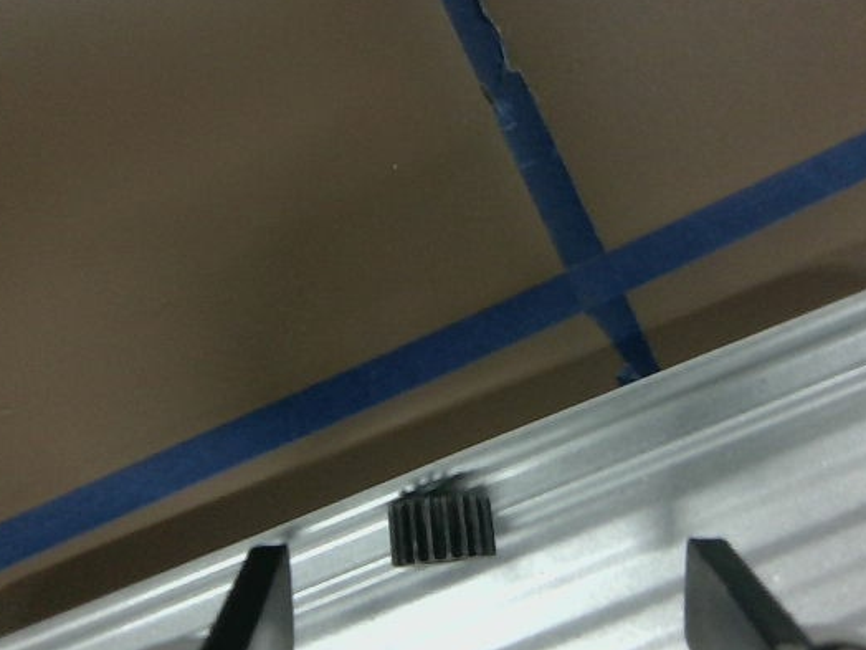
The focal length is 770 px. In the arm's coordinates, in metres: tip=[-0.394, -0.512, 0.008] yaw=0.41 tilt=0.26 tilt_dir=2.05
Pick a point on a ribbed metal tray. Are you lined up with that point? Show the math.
Ribbed metal tray: at (797, 442)
Spot straight below the gripper: (482, 562)
Error right in the picture: about 0.069 m
Error up in the picture: about 0.024 m
Picture right, in the arm's axes = (cos(yaw), sin(yaw)) = (cos(0.41), sin(0.41)) = (0.917, 0.399)
Picture up, in the arm's axes = (-sin(yaw), cos(yaw)) = (-0.399, 0.917)
Move = error right * picture right + error up * picture up = 0.069 * (0.917, 0.399) + 0.024 * (-0.399, 0.917) = (0.054, 0.050) m
Target = tip + move = (-0.394, -0.512) + (0.054, 0.050) = (-0.340, -0.462) m
Distance to move = sqrt(0.054^2 + 0.050^2) = 0.074 m
Lined up (within 0.02 m)? 0.074 >= 0.02, so no
